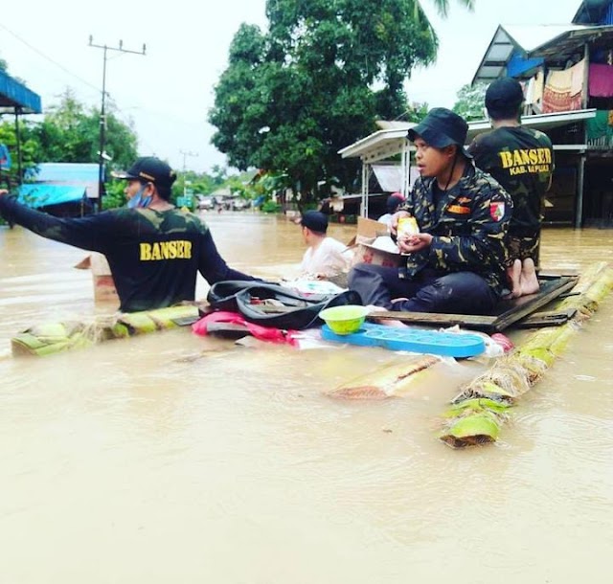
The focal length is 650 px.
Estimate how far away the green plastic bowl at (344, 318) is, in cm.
345.7
